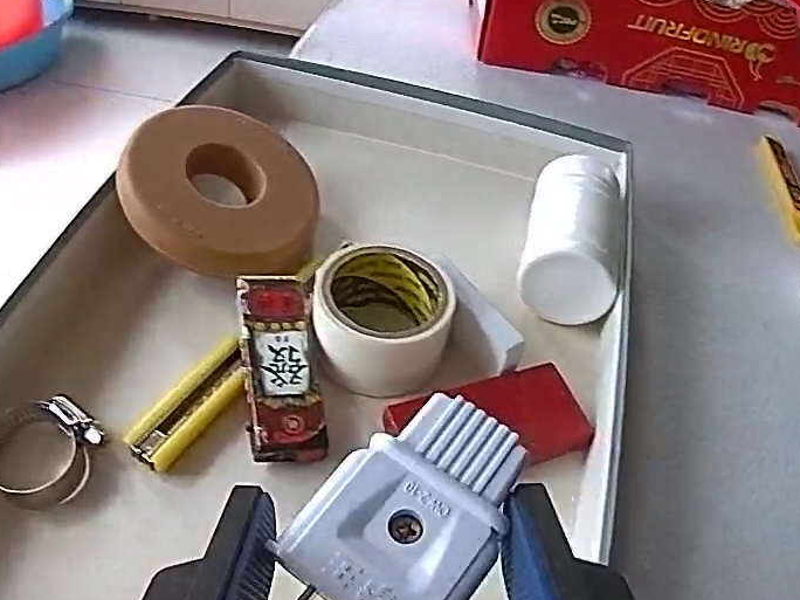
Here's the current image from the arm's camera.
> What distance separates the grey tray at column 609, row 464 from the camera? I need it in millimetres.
It's roughly 209 millimetres from the lens.
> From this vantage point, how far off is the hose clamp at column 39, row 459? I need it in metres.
About 0.219 metres.
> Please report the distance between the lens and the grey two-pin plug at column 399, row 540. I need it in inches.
Maybe 4.4 inches.
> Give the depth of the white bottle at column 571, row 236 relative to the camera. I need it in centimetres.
That's 26.4 centimetres.
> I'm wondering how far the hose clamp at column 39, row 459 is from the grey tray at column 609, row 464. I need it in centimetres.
18.5 centimetres
